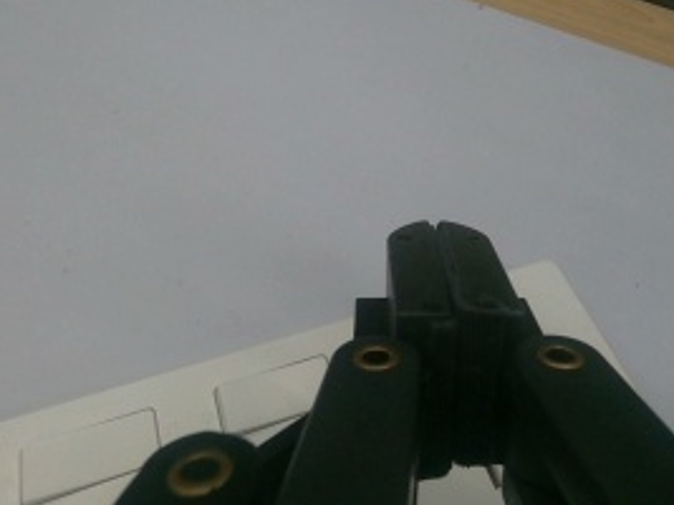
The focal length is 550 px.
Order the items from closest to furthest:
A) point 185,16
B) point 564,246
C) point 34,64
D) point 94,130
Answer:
point 564,246 < point 94,130 < point 34,64 < point 185,16

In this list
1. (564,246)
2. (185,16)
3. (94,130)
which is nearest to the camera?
(564,246)

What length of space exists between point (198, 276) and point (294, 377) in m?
0.06

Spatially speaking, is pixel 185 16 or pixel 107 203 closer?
pixel 107 203

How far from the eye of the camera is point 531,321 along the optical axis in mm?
79

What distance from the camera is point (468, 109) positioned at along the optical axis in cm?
24.3

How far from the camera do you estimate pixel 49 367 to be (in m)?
0.17

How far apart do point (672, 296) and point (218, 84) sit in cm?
20.2

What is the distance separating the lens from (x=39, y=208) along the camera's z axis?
0.658 ft

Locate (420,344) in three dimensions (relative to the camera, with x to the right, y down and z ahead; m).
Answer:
(0.012, 0.013, 0.076)

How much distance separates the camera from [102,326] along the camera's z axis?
17.6 centimetres

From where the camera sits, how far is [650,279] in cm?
19.6

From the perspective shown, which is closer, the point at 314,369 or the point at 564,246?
the point at 314,369

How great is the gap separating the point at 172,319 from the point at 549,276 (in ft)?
0.39

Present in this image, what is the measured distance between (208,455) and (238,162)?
0.17 metres

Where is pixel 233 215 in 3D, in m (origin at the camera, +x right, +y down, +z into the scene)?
(-0.037, -0.014, 0.203)

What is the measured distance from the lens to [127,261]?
0.19 m

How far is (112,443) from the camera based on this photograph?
13.4 cm

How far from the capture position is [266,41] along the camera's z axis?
26.2cm

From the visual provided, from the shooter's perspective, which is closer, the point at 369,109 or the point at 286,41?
the point at 369,109

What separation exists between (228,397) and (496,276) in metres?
0.08

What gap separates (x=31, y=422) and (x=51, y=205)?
91mm

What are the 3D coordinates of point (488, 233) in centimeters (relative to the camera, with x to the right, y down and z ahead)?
(5.8, -0.7, 20.5)
